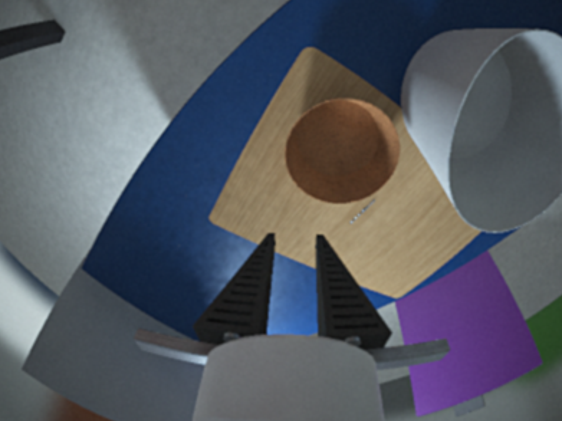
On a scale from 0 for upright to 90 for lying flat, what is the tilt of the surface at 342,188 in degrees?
15 deg
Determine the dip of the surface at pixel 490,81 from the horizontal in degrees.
0 deg
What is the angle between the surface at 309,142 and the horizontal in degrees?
0 deg
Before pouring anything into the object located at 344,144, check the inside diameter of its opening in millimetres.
124 millimetres
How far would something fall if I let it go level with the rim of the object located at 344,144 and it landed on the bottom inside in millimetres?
44 millimetres
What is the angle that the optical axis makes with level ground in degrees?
52 deg
